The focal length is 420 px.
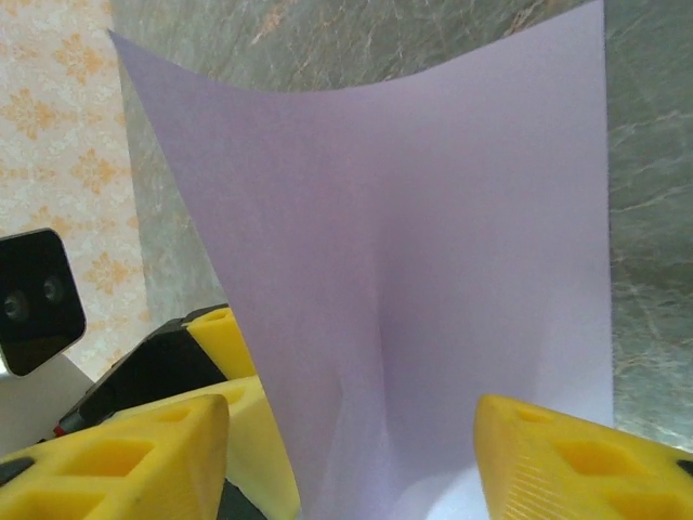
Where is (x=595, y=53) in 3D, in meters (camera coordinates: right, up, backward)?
(0.063, 0.053, -0.109)

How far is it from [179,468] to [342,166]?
14.6cm

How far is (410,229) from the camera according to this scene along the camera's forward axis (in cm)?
16.9

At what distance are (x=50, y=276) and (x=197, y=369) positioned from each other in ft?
0.229

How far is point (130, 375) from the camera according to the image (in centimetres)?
16.4

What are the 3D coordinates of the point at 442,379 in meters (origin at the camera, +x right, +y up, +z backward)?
(0.036, -0.049, -0.167)

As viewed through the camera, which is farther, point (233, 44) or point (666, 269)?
point (233, 44)

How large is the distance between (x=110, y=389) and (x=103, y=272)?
19.74 inches

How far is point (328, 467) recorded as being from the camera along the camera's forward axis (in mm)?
129

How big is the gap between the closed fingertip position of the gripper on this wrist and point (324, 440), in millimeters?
40

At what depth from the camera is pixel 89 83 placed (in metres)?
0.540

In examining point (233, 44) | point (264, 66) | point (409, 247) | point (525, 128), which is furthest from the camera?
point (233, 44)

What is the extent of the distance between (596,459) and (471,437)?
0.095 meters

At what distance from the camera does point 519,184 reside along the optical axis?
0.428 ft

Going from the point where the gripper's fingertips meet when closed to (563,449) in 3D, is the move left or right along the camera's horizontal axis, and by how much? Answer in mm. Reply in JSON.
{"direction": "right", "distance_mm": 35}

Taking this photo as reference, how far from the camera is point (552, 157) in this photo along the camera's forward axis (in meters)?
0.121

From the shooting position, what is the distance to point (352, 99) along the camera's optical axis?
0.185 metres

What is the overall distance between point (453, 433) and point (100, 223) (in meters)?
0.568

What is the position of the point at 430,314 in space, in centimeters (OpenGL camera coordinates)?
(3.1, -2.3, -16.8)

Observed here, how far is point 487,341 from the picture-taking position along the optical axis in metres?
0.148

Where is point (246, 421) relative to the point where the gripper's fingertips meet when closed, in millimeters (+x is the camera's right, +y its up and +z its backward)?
(-26, -6, -11)

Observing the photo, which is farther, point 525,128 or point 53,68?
point 53,68

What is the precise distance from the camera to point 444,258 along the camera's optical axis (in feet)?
0.519

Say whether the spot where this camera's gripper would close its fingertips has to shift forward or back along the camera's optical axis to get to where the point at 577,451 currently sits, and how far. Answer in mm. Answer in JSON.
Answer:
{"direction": "back", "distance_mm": 22}

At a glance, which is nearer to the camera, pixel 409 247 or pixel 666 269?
pixel 666 269

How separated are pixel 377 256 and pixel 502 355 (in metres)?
0.068

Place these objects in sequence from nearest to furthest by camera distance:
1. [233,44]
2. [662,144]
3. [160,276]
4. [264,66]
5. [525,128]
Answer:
[662,144]
[525,128]
[264,66]
[233,44]
[160,276]
